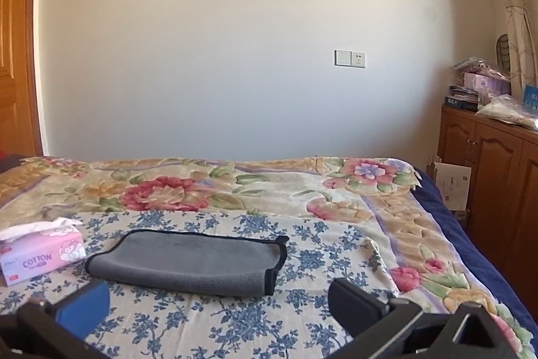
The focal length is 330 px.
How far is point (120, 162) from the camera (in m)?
1.168
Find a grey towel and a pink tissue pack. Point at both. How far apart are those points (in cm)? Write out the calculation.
Grey towel: at (165, 260), depth ≈ 52.5 cm
Pink tissue pack: at (30, 250), depth ≈ 46.4 cm
Offset in the image plane ≈ 21.4 cm
Depth offset = 52.5 - 46.4 = 6.1 cm
Total distance = √(offset in the image plane² + depth offset²) = √(21.4² + 6.1²) = 22.3 cm
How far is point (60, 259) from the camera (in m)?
0.503
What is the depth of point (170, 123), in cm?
185.0
